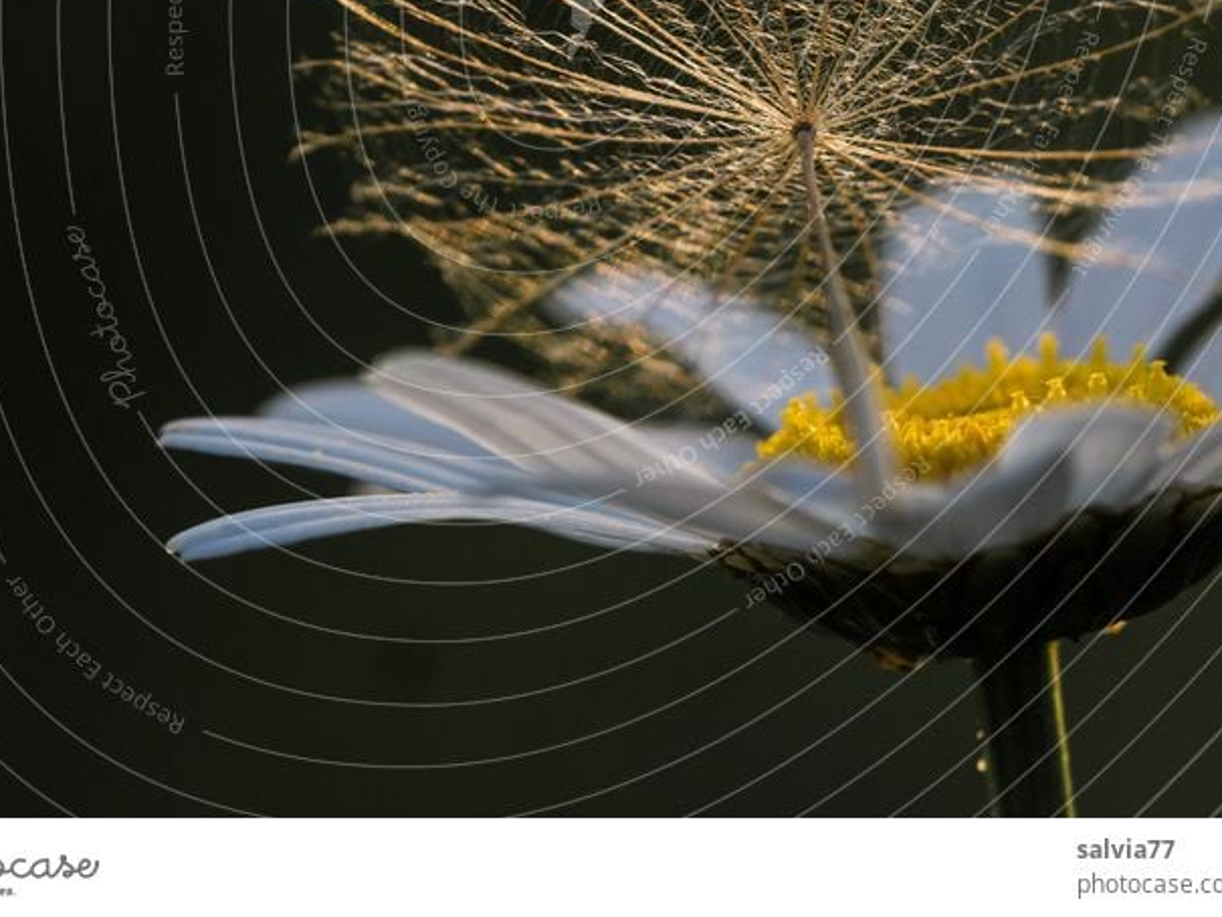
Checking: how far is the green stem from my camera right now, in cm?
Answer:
I'd estimate 11.1 centimetres.
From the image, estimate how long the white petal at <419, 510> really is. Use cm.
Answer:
Estimated 1.9 centimetres.
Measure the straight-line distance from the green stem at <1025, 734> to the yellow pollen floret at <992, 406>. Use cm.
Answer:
Somewhere around 2.0 centimetres.
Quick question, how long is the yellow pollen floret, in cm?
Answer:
Best guess, 1.6 centimetres.
